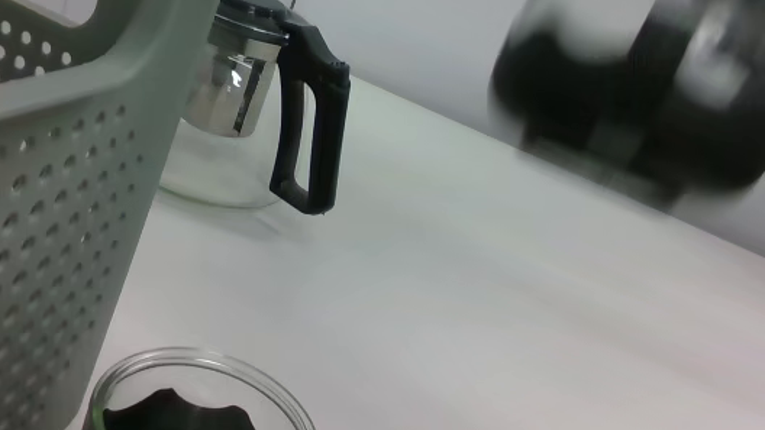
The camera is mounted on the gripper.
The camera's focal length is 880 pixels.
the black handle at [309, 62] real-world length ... 4.3 inches
